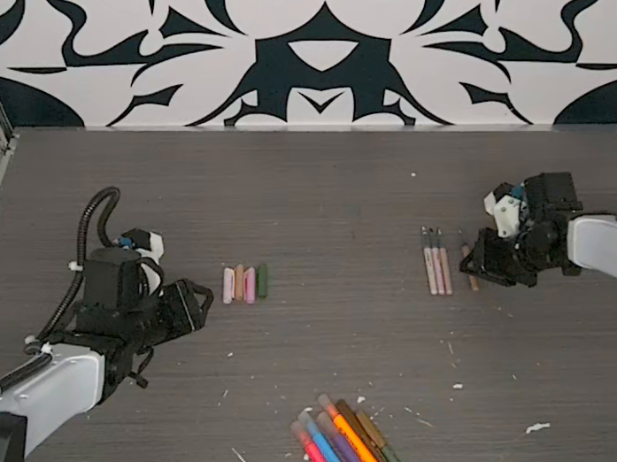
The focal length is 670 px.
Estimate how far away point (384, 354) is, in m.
0.948
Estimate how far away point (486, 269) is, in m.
0.926
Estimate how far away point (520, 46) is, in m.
1.151
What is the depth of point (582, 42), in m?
1.142
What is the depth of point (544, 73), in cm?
119.1
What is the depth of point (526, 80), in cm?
120.0
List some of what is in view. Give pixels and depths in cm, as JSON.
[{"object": "green pen beige body", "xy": [428, 255], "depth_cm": 104.6}]
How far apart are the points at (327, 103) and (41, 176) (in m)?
0.539
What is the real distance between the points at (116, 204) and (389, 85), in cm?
61.6
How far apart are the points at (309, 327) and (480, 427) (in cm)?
26.7
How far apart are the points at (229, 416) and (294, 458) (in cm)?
10.6
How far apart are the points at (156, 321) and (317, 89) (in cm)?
58.1
